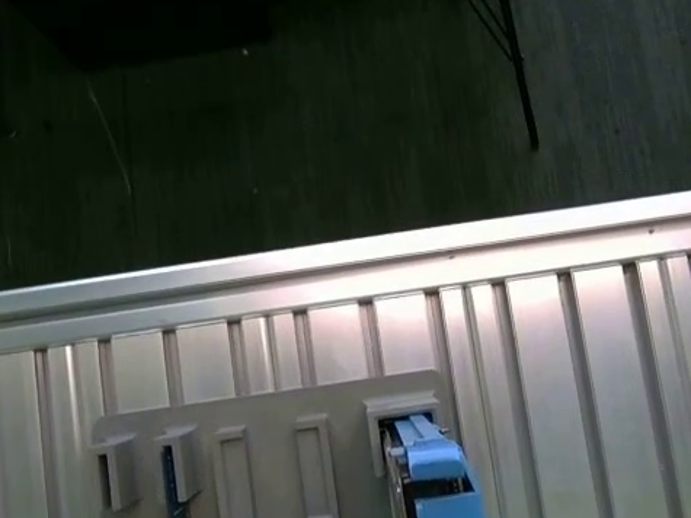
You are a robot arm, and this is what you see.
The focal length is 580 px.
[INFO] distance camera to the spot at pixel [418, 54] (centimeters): 122.2
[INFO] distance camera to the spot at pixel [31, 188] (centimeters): 121.0
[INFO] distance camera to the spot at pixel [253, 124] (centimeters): 120.7
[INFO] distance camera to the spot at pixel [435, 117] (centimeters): 119.4
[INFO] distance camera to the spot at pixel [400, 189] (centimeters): 116.6
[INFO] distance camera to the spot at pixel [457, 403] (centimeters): 32.7
